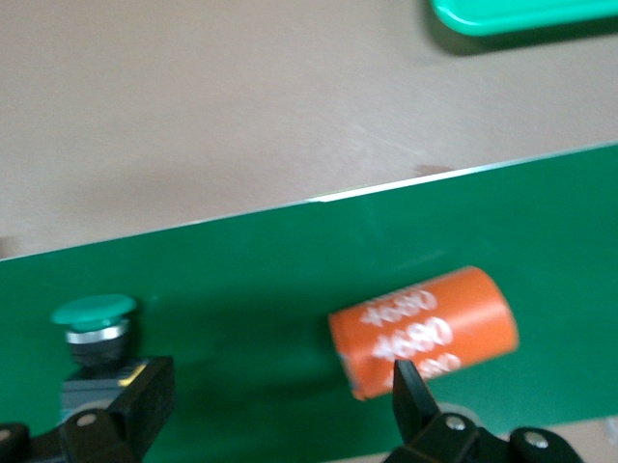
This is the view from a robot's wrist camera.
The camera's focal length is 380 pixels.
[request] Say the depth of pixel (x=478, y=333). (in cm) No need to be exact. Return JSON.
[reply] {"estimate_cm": 18}
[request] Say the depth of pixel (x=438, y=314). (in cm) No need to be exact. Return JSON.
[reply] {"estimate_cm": 18}
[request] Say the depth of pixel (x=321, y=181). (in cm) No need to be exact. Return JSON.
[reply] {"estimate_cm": 28}
